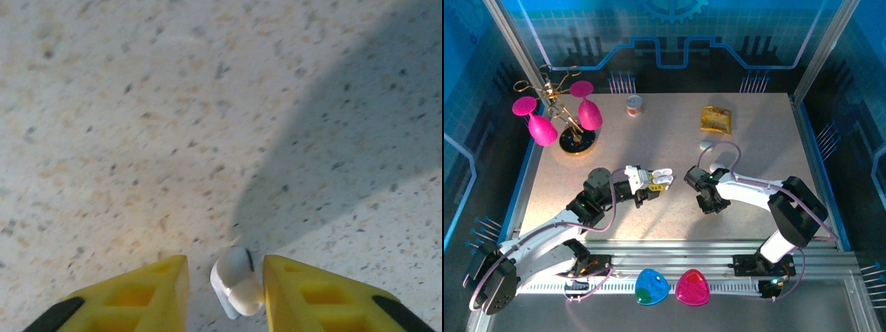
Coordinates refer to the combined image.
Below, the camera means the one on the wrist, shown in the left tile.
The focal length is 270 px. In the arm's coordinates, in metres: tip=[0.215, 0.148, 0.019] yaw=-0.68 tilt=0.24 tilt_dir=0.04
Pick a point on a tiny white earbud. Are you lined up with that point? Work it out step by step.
Tiny white earbud: at (235, 283)
Going straight down, the gripper lands at: (224, 264)
Error right in the image ≈ 0.003 m
Error up in the image ≈ -0.005 m
Image right, in the arm's axes = (cos(yaw), sin(yaw)) = (cos(-0.68), sin(-0.68)) = (0.778, -0.629)
Image up, in the arm's axes = (-sin(yaw), cos(yaw)) = (0.629, 0.778)
Move = error right × image right + error up × image up = 0.003 × (0.778, -0.629) + (-0.005) × (0.629, 0.778) = (-0.001, -0.006) m
Target = tip + move = (0.215, 0.148) + (-0.001, -0.006) = (0.214, 0.142) m
Distance to move = √((-0.001)² + (-0.006)²) = 0.006 m
Lined up (within 0.02 m)? 0.006 < 0.02, so yes
